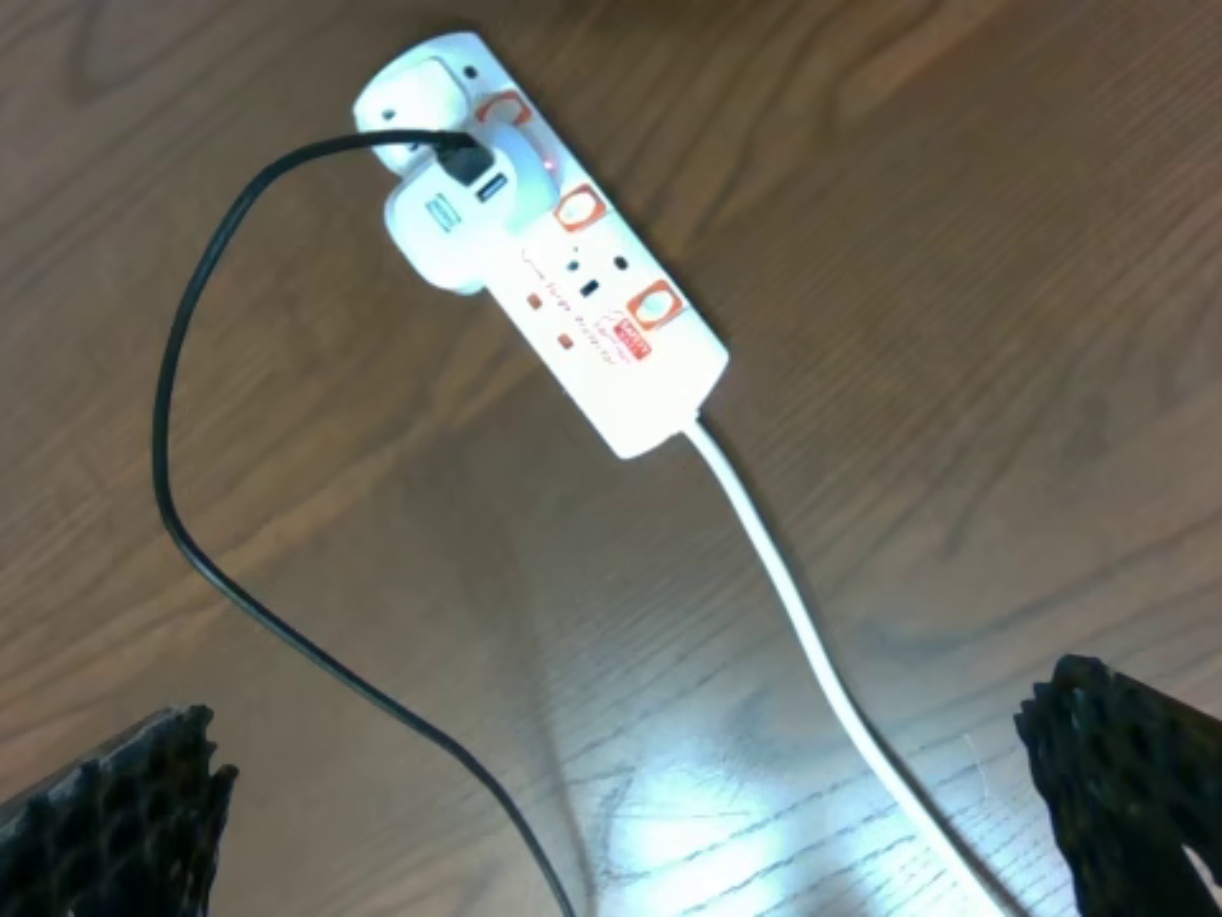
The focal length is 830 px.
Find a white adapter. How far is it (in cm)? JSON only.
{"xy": [507, 225], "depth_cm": 33.0}
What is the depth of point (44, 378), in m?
0.423
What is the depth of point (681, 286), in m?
0.376
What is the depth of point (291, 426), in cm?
40.5
